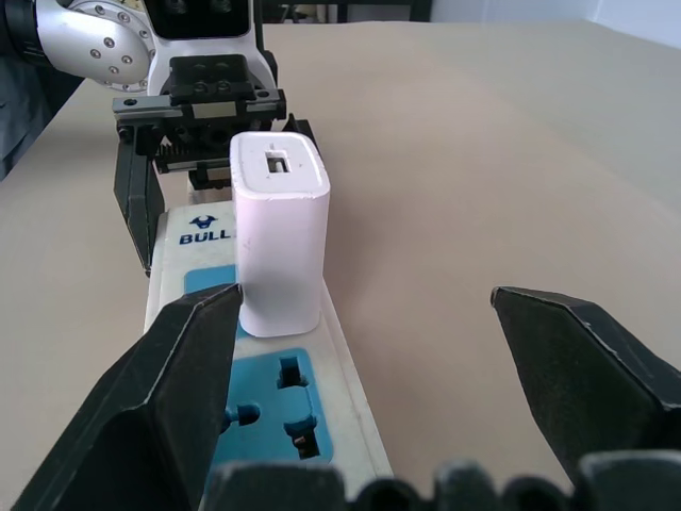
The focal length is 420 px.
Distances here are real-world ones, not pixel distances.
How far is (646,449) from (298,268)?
8.4 centimetres

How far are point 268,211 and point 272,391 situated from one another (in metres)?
0.05

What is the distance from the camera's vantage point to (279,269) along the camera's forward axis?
117 mm

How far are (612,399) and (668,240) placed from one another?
0.24 m

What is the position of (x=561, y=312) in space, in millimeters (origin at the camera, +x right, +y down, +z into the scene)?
(41, 10, 75)

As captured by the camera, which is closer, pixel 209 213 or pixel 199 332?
pixel 199 332

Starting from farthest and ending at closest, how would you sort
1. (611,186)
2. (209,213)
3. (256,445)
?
(611,186) > (209,213) > (256,445)

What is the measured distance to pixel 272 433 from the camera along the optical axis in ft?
0.36

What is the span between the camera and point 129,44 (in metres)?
0.26

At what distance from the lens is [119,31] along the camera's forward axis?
253mm

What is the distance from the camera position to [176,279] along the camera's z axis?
0.493ft

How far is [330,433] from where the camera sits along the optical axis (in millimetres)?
110

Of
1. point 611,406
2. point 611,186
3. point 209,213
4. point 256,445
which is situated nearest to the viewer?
point 611,406

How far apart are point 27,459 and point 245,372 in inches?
3.48

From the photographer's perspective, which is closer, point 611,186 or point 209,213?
point 209,213

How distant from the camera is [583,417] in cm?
7.0

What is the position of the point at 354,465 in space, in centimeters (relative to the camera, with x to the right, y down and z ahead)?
(0.5, 5.3, 10.5)

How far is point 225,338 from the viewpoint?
8.9cm

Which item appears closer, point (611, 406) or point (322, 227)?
point (611, 406)

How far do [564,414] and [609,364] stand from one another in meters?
0.02

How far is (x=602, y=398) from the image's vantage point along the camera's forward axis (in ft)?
0.22

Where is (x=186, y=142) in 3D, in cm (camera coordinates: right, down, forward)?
(-7.5, -5.7, 21.1)

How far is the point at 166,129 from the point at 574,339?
0.642 feet
